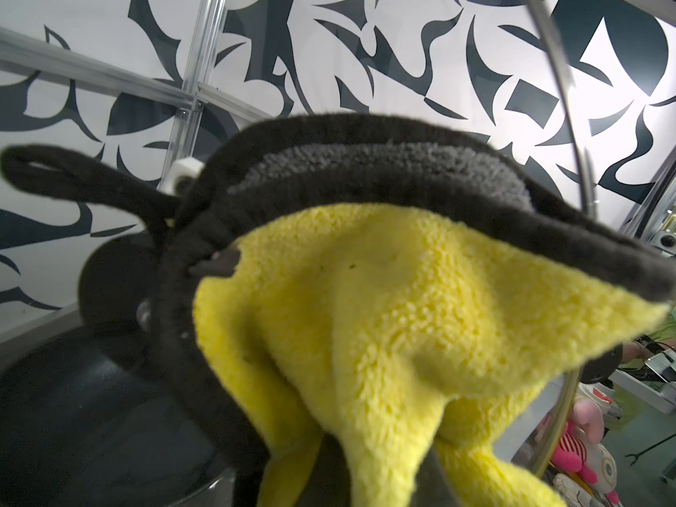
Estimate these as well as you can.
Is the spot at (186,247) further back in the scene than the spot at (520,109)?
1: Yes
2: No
2
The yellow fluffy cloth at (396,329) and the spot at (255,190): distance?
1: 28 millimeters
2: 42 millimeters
2
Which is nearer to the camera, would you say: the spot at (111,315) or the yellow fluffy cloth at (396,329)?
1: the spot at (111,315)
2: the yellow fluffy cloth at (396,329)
2
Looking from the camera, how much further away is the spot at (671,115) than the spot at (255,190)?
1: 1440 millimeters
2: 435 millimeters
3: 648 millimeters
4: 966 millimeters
2
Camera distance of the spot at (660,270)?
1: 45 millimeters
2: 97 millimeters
1
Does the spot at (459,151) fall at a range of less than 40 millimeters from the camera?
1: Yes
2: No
2
